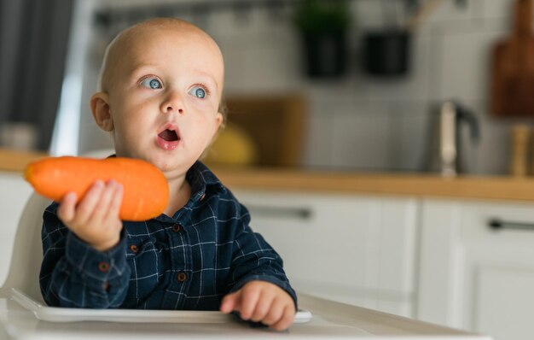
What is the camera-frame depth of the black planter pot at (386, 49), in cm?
215.3
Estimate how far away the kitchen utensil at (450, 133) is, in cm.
196.5
